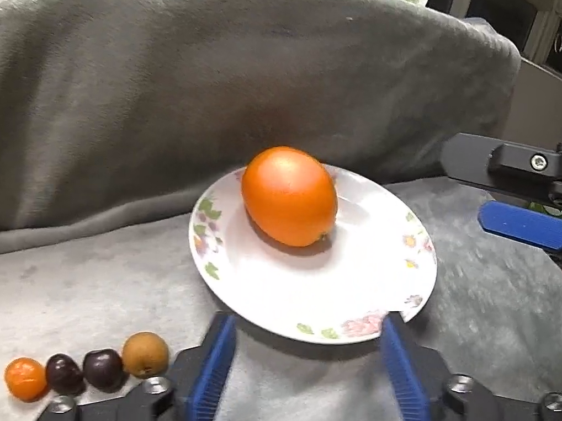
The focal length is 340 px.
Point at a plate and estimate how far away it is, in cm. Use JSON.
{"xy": [329, 292], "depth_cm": 23.5}
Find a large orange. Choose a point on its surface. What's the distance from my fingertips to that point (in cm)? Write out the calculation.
Where the fingertips would meet: pixel (308, 319), depth ~ 13.1 cm
Large orange: pixel (289, 195), depth ~ 22.4 cm
Forward = object depth - fingertip depth = 22.4 - 13.1 = 9.3 cm
Right of the fingertips ~ -1.3 cm
Down from the fingertips ~ -5.9 cm
Total distance = sqrt(forward**2 + right**2 + down**2) = sqrt(9.3**2 + (-1.3)**2 + (-5.9)**2) = 11.1 cm
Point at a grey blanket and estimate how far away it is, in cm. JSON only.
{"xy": [65, 100], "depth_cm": 16.9}
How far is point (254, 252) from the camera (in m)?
0.246
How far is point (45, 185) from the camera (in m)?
0.198
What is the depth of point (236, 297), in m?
0.189
